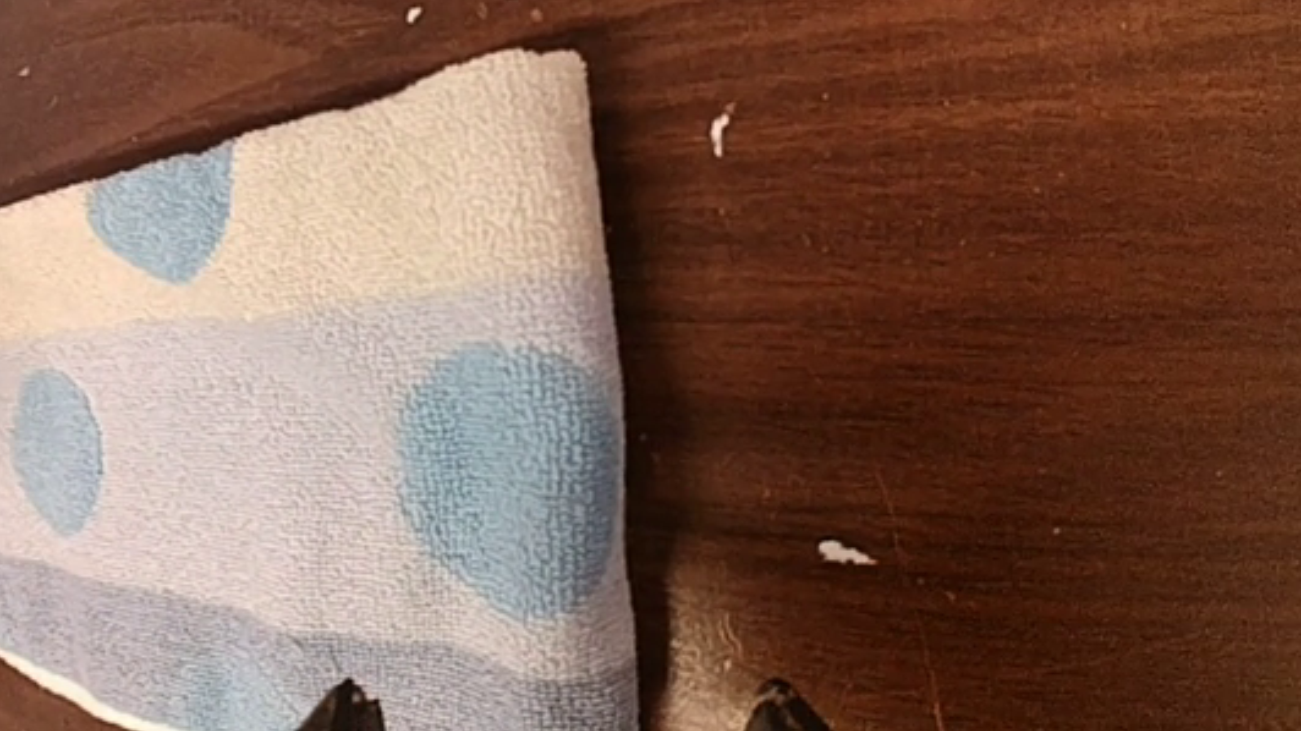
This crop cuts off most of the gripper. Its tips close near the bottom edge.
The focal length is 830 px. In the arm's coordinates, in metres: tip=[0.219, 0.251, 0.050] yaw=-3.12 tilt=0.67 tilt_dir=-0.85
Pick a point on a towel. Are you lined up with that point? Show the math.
Towel: at (270, 397)
Where the gripper would land, going straight down: (671, 627)
Gap right in the image ≈ -0.073 m
Gap up in the image ≈ 0.038 m
Image right, in the arm's axes = (cos(yaw), sin(yaw)) = (cos(-3.12), sin(-3.12)) = (-1.000, -0.022)
Image up, in the arm's axes = (-sin(yaw), cos(yaw)) = (0.022, -1.000)
Move = gap right × image right + gap up × image up = -0.073 × (-1.000, -0.022) + 0.038 × (0.022, -1.000) = (0.074, -0.036) m
New position = tip + move = (0.219, 0.251) + (0.074, -0.036) = (0.293, 0.215) m
Distance to move = √(0.074² + (-0.036)²) = 0.082 m
Lined up (within 0.02 m)? 0.082 ≥ 0.02, so no
